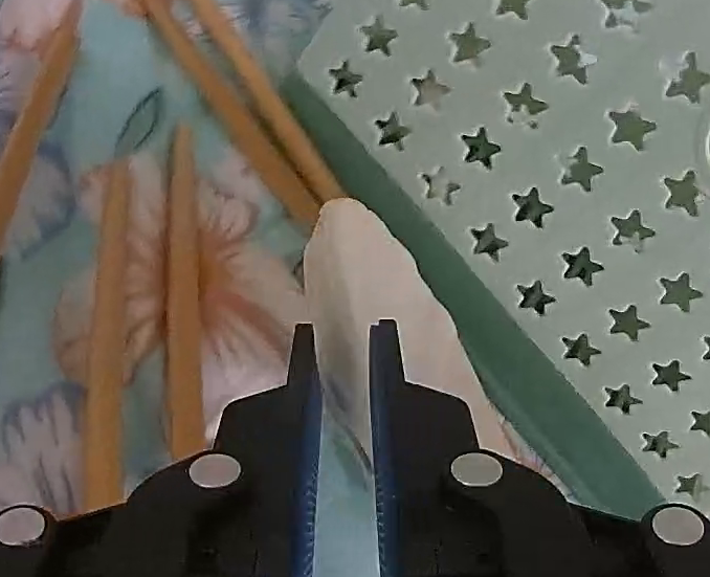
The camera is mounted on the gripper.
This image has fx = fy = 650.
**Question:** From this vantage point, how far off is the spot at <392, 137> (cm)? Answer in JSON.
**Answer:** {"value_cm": 16.0}

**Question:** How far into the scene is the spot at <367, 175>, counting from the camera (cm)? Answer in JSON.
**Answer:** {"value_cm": 17.0}

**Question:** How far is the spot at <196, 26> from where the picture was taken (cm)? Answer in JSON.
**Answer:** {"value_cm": 17.4}

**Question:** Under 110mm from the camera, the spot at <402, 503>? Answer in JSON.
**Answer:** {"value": true}

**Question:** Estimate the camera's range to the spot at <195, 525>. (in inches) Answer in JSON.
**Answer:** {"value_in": 2.8}

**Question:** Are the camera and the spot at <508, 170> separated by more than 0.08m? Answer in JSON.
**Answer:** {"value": true}

